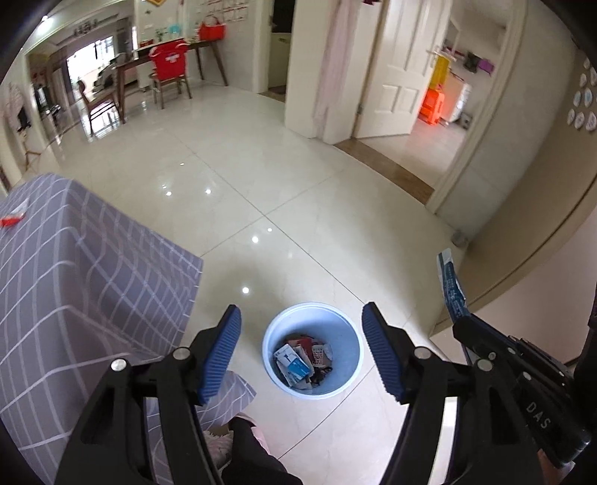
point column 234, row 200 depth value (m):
1.10
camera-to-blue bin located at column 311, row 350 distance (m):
0.68
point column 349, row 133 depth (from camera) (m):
1.57
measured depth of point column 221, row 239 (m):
0.95
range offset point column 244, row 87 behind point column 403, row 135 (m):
0.30
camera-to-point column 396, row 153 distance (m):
1.59
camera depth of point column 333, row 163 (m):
1.37
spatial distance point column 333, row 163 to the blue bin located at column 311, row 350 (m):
1.12
